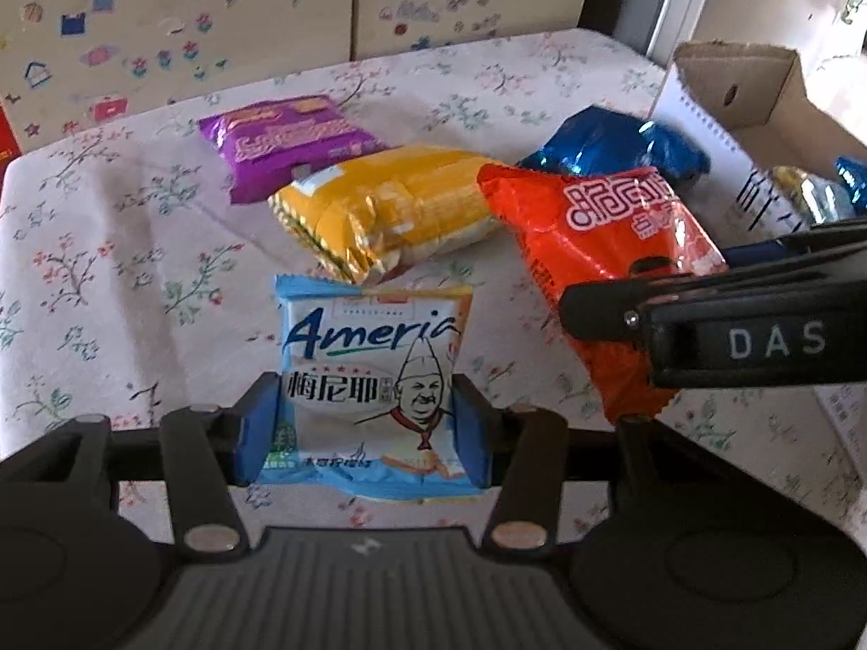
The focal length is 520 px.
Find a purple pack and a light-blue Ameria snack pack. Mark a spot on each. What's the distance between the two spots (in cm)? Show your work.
Purple pack: pixel (272, 143), depth ≈ 26.2 cm
Light-blue Ameria snack pack: pixel (365, 405), depth ≈ 12.7 cm
Gap in the image plane ≈ 10.8 cm
Depth gap = 26.2 − 12.7 = 13.5 cm
Distance = √(gap in the image plane² + depth gap²) = √(10.8² + 13.5²) = 17.3 cm
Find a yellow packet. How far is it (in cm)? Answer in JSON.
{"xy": [373, 216], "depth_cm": 20.5}
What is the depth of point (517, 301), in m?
0.240
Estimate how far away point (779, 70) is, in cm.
30.6
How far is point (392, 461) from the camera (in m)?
0.121
